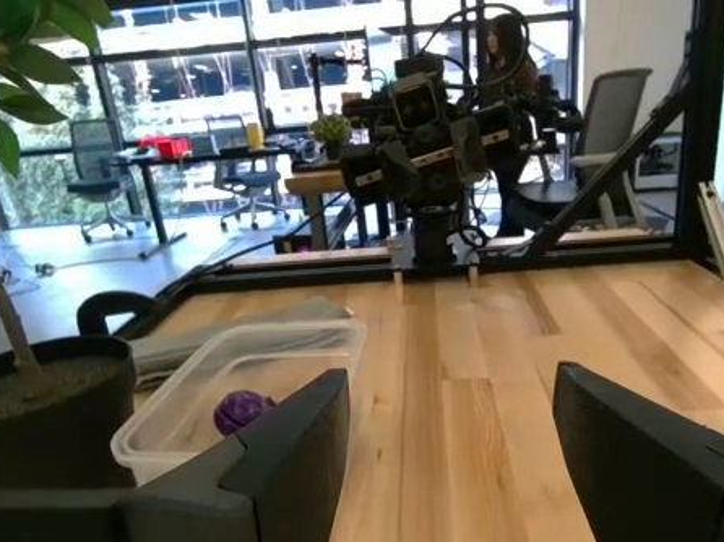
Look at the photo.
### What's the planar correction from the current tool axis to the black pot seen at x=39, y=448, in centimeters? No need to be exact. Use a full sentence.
The gripper should go 22 centimeters to the left and 13 centimeters down.

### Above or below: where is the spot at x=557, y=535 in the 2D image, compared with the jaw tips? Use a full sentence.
The spot at x=557, y=535 appears below the jaw tips in the 2D image.

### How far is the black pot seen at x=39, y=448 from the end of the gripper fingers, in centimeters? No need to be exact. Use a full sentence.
The black pot seen at x=39, y=448 is located 30 centimeters from the end effector's fingertips.

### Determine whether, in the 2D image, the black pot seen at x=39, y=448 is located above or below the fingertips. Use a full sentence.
In the 2D image, the black pot seen at x=39, y=448 is below the fingertips.

